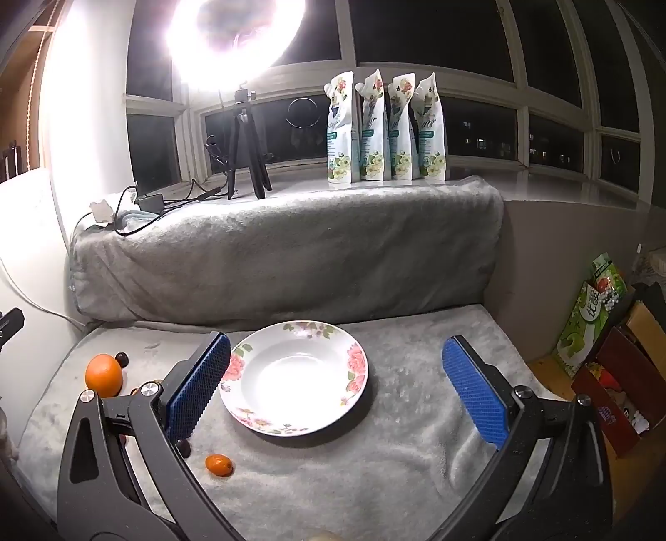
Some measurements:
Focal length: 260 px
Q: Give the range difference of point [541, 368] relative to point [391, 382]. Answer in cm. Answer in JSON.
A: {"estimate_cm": 21.9}
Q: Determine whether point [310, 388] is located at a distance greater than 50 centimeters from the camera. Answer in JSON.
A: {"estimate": false}
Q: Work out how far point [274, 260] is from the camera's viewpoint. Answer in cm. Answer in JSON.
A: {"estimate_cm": 33.9}
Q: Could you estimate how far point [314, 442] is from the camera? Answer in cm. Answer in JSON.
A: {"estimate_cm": 21.6}
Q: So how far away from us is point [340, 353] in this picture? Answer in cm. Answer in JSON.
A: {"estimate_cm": 31.3}
